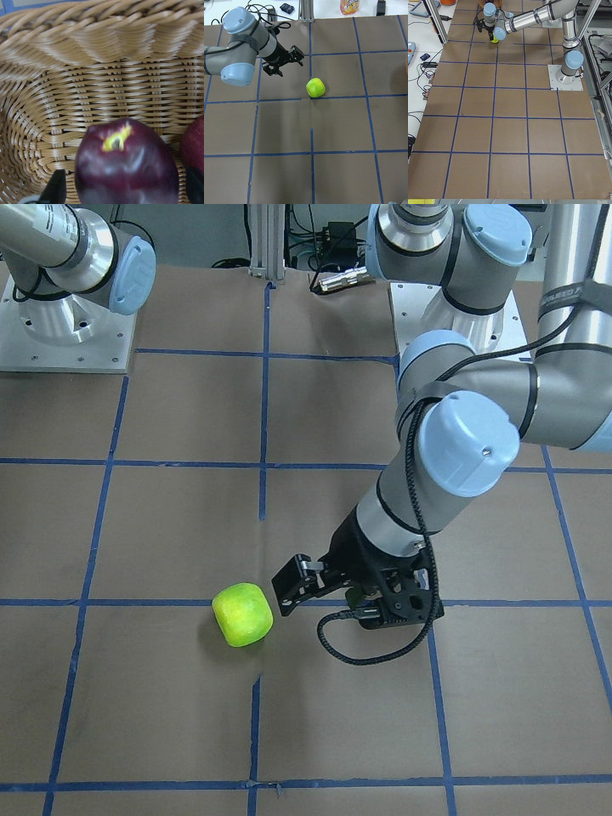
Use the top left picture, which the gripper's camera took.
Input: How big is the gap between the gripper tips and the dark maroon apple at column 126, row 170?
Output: 29 millimetres
